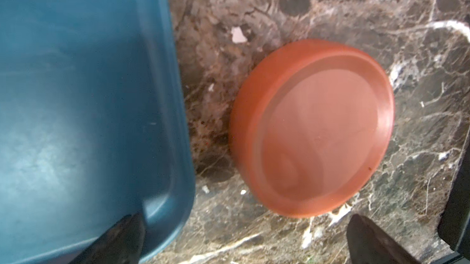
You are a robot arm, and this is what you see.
What's the horizontal offset of the red-brown lid at (x=314, y=131) from the tool tip in this view (centimeters)?
3.1 cm right
How far should I advance the hand so its fingertips are level with the red-brown lid at (x=314, y=131) (centimeters)?
~1.7 cm
